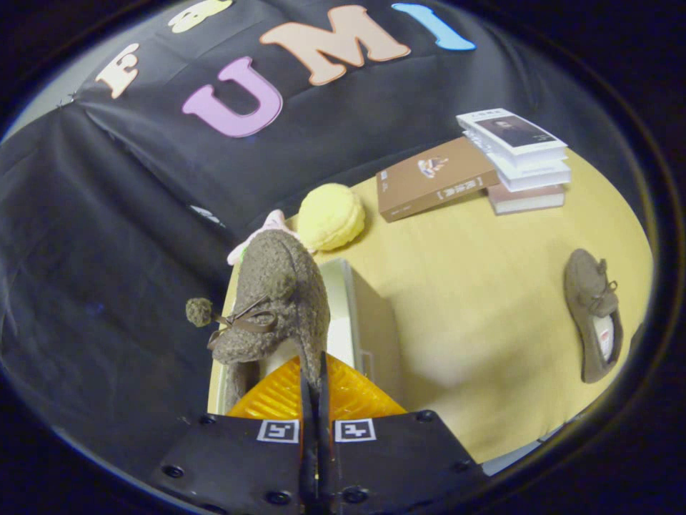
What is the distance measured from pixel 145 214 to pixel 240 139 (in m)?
0.460

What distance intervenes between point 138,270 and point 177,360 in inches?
13.79

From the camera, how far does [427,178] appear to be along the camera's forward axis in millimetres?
456

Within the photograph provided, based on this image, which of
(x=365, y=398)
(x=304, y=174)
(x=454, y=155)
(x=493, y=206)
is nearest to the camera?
(x=365, y=398)

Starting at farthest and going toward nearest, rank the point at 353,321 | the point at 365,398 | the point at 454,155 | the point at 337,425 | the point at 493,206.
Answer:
the point at 454,155
the point at 493,206
the point at 353,321
the point at 365,398
the point at 337,425

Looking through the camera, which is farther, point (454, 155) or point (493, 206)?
point (454, 155)

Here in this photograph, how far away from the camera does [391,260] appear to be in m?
0.456

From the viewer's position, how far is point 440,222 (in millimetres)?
440

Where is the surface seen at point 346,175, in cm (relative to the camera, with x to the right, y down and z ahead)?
(1.7, -34.2, 81.0)

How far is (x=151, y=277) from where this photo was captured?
556mm

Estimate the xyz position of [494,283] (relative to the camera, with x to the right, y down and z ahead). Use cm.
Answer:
(24.9, 4.5, 32.4)

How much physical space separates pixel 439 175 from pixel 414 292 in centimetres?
28.2

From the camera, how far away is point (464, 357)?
0.281 meters

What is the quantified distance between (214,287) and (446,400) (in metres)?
0.843

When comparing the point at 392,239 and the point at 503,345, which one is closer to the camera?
the point at 503,345

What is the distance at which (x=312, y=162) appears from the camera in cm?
76.3

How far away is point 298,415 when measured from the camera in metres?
0.075

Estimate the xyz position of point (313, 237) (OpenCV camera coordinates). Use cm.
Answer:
(-6.2, -5.0, 49.0)

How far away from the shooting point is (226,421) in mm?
57

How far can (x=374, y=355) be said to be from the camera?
22.5 centimetres

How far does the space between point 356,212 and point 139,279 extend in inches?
26.39

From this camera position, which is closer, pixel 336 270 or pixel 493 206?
pixel 336 270

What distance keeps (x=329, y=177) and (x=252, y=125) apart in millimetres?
354
